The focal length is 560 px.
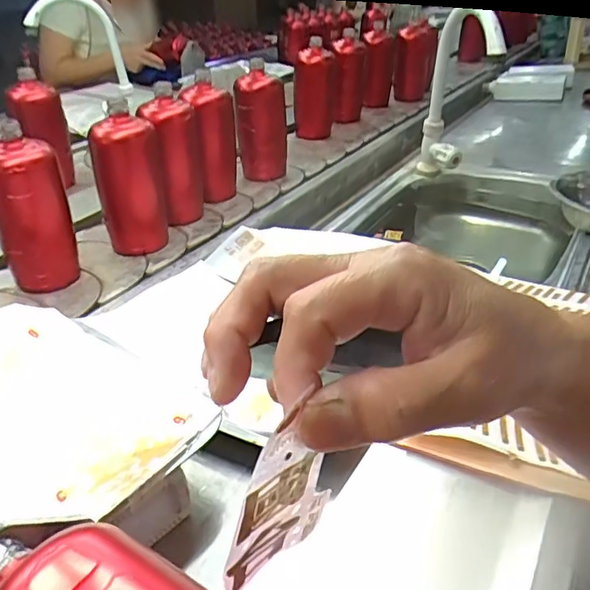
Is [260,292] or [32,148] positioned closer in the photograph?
[260,292]

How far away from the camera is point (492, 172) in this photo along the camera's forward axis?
1062 millimetres

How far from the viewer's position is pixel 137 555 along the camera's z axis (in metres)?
0.252

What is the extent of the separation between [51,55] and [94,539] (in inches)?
83.12

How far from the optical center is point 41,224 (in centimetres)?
64.0

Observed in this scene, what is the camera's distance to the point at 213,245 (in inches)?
28.99

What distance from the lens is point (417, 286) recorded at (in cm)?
17.9

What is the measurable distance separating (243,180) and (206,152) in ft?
0.476

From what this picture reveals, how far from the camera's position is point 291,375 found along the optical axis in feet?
0.563

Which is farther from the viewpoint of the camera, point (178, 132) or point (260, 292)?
point (178, 132)

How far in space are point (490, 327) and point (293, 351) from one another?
64 mm

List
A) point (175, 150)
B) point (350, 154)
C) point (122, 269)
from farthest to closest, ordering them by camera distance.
point (350, 154) → point (175, 150) → point (122, 269)

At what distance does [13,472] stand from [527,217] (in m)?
0.951

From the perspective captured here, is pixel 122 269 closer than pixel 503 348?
No

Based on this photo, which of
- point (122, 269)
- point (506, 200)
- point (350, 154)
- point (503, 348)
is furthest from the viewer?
point (350, 154)

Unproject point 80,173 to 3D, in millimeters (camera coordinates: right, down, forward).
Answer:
(-384, -217, 997)

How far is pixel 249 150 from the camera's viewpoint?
985mm

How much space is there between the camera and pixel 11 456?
40.8 centimetres

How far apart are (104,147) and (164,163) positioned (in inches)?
4.31

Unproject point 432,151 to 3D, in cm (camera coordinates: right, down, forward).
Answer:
(26.1, -27.2, 105.6)

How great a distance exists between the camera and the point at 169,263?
2.337 ft

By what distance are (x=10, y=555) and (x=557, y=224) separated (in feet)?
3.375

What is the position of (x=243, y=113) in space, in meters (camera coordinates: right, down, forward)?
(-0.088, -0.312, 0.958)
